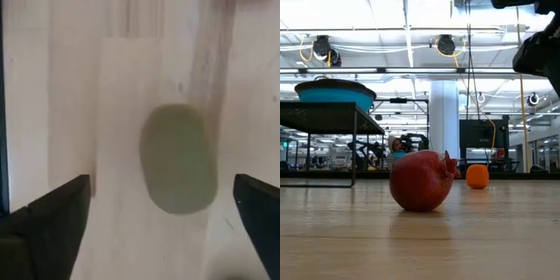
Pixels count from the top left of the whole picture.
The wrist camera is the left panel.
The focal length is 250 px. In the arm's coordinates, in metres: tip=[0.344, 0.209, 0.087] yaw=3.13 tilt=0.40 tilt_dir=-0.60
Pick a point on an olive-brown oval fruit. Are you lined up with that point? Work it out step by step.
Olive-brown oval fruit: pixel (178, 160)
Where the gripper would land: (188, 151)
Error right in the picture ≈ -0.008 m
Error up in the picture ≈ -0.007 m
Picture right, in the arm's axes = (cos(yaw), sin(yaw)) = (cos(3.13), sin(3.13)) = (-1.000, 0.012)
Picture up, in the arm's axes = (-sin(yaw), cos(yaw)) = (-0.012, -1.000)
Move = error right * picture right + error up * picture up = -0.008 * (-1.000, 0.012) + (-0.007) * (-0.012, -1.000) = (0.008, 0.007) m
Target = tip + move = (0.344, 0.209) + (0.008, 0.007) = (0.352, 0.216) m
Distance to move = sqrt(0.008^2 + 0.007^2) = 0.011 m
Lined up (within 0.02 m)? 0.011 < 0.02, so yes
